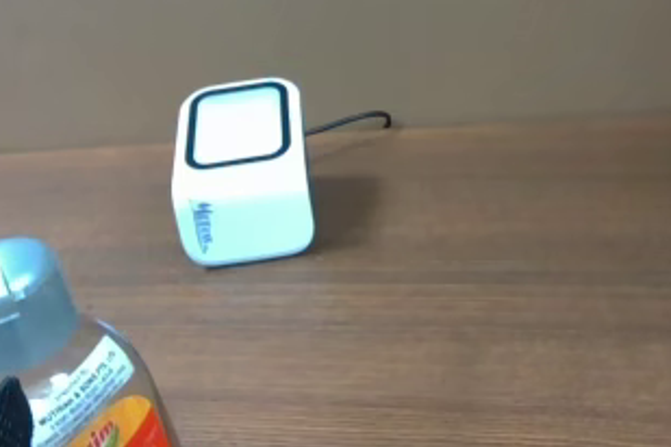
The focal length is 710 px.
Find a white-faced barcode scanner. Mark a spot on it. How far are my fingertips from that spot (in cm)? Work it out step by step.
Where the fingertips would meet: at (367, 421), depth ≈ 9.5 cm
White-faced barcode scanner: at (242, 200), depth ≈ 45.3 cm
Forward = object depth − fingertip depth = 45.3 − 9.5 = 35.8 cm
Right of the fingertips ≈ -8.1 cm
Down from the fingertips ≈ -1.1 cm
Straight-line distance = √(forward² + right² + down²) = √(35.8² + (-8.1)² + (-1.1)²) = 36.7 cm
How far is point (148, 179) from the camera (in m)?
0.61
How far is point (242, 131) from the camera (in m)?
0.48
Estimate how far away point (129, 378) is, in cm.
20.6
